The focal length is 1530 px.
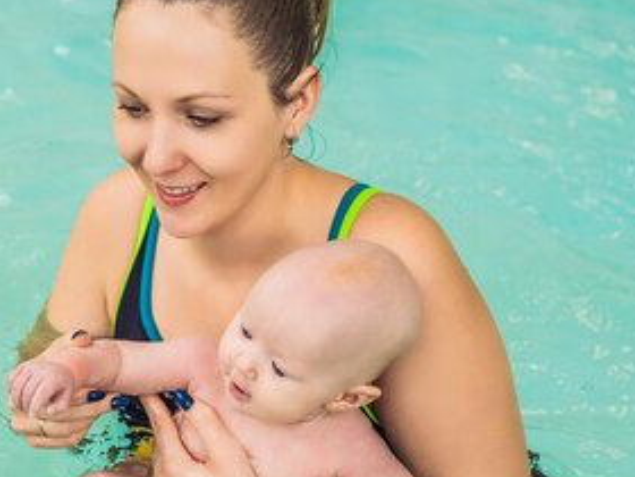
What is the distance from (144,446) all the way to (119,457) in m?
0.13

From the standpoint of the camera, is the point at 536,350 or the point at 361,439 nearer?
the point at 361,439

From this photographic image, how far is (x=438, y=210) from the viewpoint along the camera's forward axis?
17.3 feet

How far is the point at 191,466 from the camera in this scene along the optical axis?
2.90 metres

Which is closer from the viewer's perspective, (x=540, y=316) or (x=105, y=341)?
(x=105, y=341)

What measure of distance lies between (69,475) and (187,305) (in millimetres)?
803

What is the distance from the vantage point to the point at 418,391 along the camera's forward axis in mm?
2879

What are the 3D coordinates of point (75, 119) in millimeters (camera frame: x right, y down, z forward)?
(-904, -448, 5696)

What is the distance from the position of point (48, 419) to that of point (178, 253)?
1.66ft

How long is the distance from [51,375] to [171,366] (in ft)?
1.04

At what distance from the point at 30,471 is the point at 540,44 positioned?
11.7 ft

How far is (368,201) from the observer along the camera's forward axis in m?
3.00

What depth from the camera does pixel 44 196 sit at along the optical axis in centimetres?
512

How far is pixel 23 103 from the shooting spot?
5.75 m

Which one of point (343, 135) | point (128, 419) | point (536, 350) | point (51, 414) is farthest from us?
point (343, 135)

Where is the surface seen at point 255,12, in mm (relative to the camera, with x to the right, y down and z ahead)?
(-113, -404, 2758)

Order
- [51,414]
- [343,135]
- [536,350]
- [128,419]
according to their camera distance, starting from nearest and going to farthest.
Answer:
1. [51,414]
2. [128,419]
3. [536,350]
4. [343,135]

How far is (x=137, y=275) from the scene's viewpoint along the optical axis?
319cm

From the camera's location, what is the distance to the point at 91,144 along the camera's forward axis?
5.53 meters

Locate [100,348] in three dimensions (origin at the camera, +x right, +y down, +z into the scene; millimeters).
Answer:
(-420, 213, 2943)

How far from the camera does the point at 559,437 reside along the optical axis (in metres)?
4.21

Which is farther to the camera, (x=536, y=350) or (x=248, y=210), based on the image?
(x=536, y=350)

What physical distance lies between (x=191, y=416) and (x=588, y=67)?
12.7 ft
